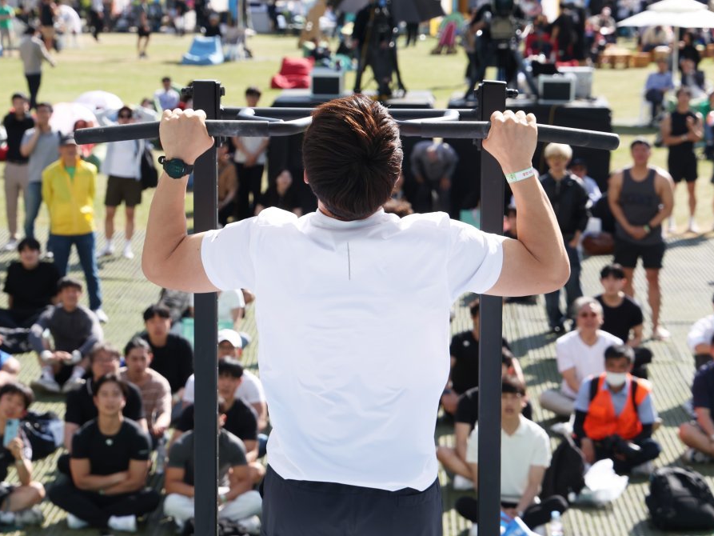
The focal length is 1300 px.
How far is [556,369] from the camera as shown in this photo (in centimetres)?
1033

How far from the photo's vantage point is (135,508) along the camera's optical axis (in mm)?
7476

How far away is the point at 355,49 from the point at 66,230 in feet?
51.1

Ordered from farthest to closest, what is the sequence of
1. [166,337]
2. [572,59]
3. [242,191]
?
[572,59] → [242,191] → [166,337]

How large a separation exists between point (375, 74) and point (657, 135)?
607cm

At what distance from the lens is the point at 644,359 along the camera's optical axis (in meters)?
9.31

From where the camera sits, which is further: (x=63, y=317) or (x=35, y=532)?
(x=63, y=317)

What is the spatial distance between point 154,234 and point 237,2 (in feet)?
108

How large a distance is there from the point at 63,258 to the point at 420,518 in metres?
9.15

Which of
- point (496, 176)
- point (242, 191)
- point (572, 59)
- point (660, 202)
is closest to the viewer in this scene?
point (496, 176)

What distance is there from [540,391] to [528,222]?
716 centimetres

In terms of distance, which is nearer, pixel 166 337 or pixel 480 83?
pixel 480 83

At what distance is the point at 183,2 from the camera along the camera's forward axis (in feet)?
135

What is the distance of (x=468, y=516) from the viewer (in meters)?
7.24

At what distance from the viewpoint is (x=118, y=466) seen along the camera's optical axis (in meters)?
7.63

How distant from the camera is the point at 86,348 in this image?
32.2 ft

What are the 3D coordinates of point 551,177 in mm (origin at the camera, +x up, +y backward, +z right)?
(761, -10944, 1630)

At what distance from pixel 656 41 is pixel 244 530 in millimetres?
26264

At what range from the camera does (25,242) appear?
1084 centimetres

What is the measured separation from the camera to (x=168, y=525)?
7590 millimetres

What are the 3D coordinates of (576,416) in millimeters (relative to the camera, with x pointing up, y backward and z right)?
(-946, -8302, 1402)

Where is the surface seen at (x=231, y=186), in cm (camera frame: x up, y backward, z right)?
(87, -1397, -135)

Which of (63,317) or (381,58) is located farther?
(381,58)
